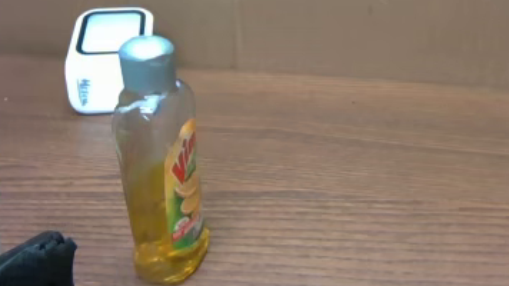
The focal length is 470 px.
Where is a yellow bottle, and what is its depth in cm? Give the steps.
Location: (155, 110)
Opposite edges: (118, 164), (195, 155)
Apparent size = √((195 − 118)² + (164 − 155)²) = 78 px
Actual size ≈ 4.7 cm
Depth = focal length × actual size ÷ apparent size = 470 × 4.7 ÷ 78 = 28.3 cm
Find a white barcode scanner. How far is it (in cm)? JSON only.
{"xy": [107, 26], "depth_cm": 54.7}
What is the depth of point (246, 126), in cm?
50.8
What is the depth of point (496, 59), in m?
0.603
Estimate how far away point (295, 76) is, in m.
0.635
